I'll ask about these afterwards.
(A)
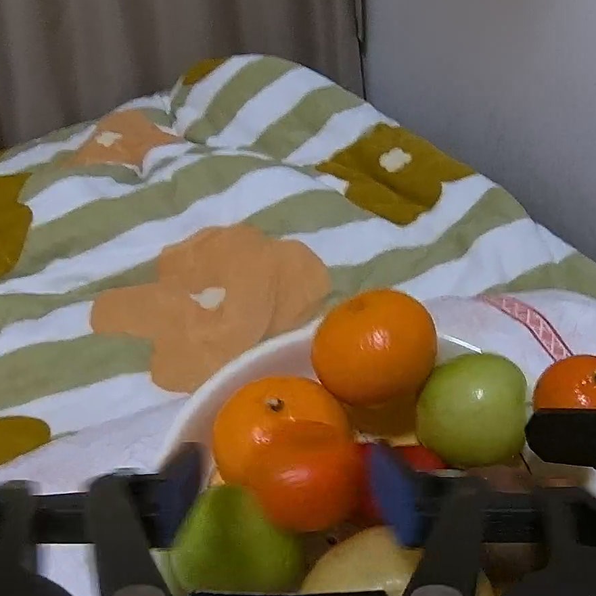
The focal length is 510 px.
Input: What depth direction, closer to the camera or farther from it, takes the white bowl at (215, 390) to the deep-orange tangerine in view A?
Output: closer
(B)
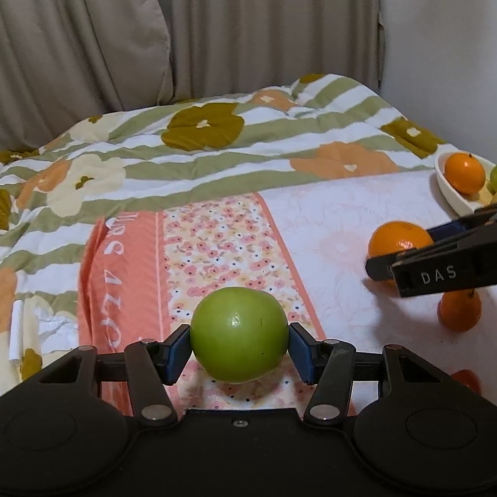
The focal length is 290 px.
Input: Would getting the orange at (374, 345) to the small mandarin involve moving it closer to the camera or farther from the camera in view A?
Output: closer
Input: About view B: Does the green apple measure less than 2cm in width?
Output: No.
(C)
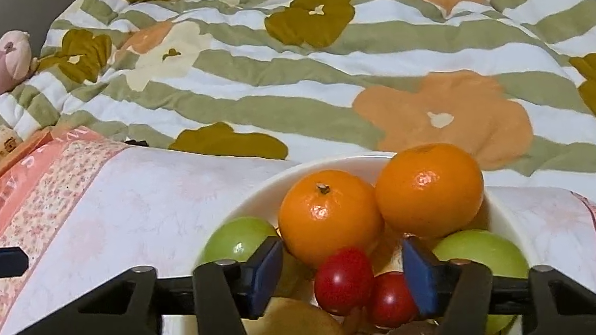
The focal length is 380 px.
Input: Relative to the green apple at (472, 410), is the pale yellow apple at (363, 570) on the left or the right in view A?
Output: left
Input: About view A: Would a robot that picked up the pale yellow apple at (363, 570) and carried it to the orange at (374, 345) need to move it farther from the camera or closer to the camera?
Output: farther
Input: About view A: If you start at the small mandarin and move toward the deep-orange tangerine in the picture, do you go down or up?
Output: down
